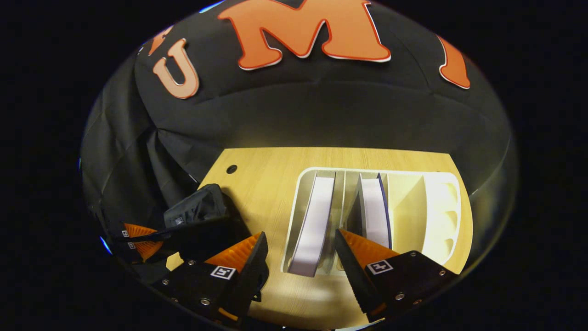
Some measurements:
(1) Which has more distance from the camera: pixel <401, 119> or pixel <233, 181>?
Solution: pixel <233, 181>
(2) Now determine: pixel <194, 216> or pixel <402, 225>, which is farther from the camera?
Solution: pixel <194, 216>
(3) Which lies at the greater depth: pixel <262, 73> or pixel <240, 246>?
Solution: pixel <262, 73>
